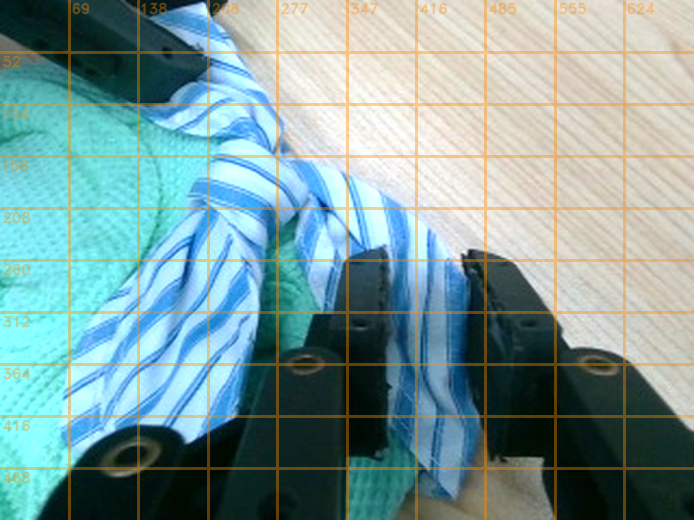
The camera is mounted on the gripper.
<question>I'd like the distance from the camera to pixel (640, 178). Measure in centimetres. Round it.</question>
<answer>11 cm.</answer>
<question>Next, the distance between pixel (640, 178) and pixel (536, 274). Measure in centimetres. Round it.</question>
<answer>4 cm.</answer>
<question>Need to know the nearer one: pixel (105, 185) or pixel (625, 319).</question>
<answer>Pixel (625, 319).</answer>
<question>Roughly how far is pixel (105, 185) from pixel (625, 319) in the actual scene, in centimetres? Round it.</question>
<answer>13 cm.</answer>
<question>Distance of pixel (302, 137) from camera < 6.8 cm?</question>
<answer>No.</answer>
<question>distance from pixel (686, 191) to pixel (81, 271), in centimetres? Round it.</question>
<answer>15 cm.</answer>
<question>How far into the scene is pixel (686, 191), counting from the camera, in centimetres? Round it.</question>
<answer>11 cm.</answer>
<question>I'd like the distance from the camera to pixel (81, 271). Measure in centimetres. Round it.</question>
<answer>12 cm.</answer>
